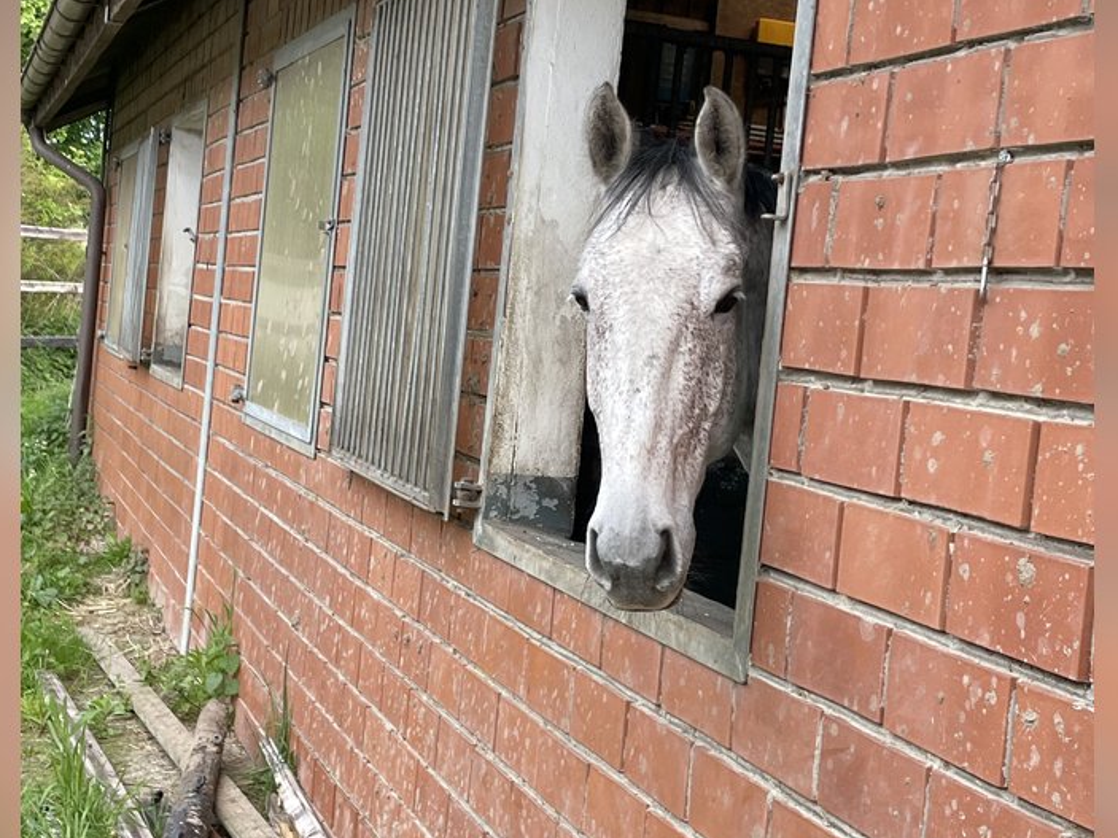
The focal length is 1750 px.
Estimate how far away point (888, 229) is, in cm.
205.3
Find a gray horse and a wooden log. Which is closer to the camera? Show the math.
Gray horse: at (668, 334), depth ≈ 237.4 cm
Wooden log: at (191, 811), depth ≈ 376.4 cm
Compare the depths: 237.4 < 376.4
Closer: gray horse
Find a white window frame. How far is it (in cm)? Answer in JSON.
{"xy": [560, 162], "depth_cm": 291.0}
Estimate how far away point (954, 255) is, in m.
1.956
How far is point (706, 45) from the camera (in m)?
3.547
